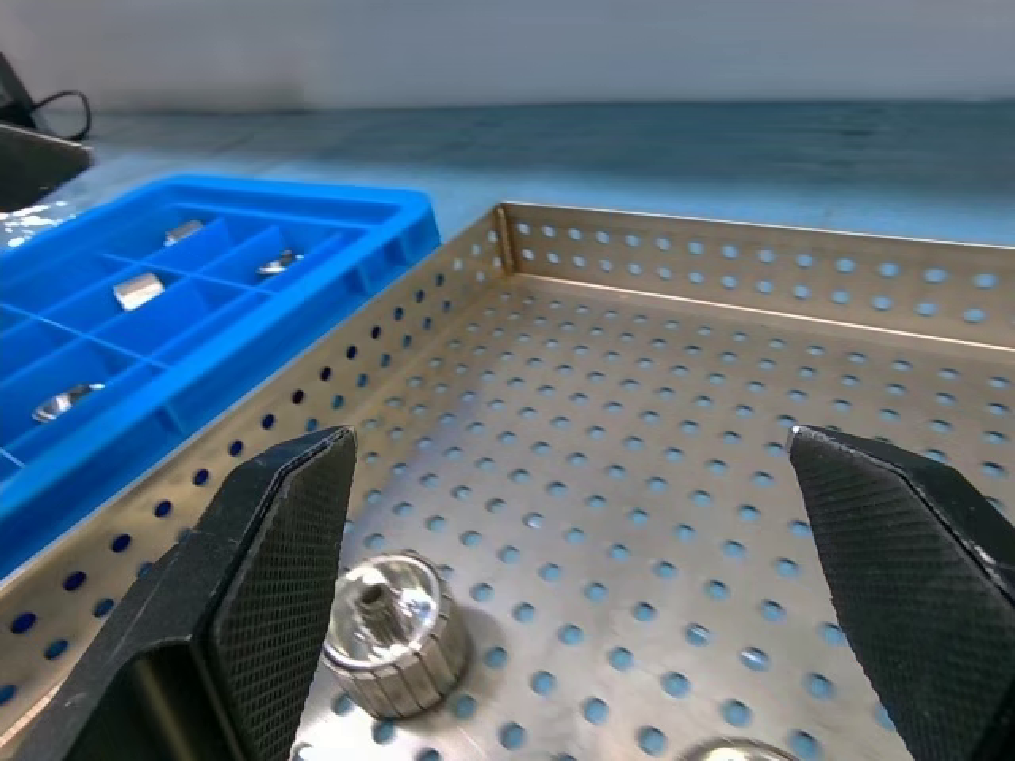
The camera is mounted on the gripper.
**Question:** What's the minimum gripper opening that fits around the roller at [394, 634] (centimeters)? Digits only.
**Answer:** 3.4

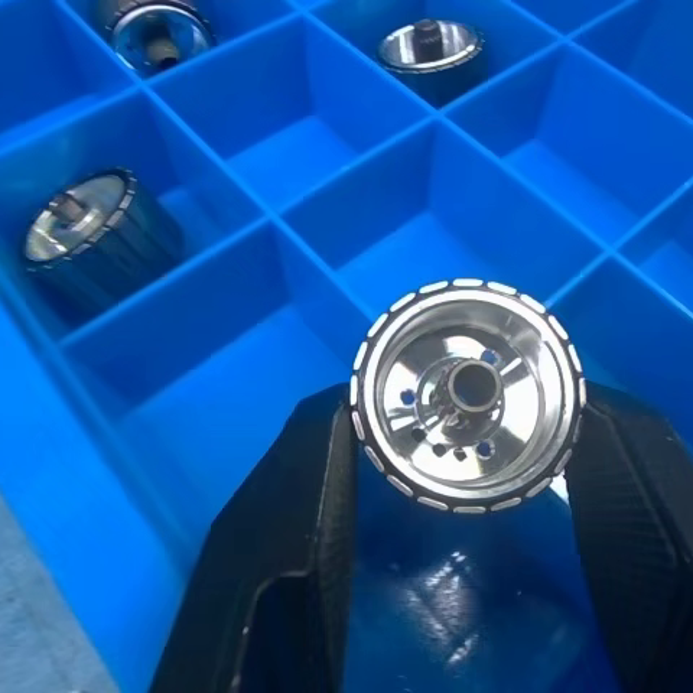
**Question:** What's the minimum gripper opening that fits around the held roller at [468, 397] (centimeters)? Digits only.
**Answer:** 3.8

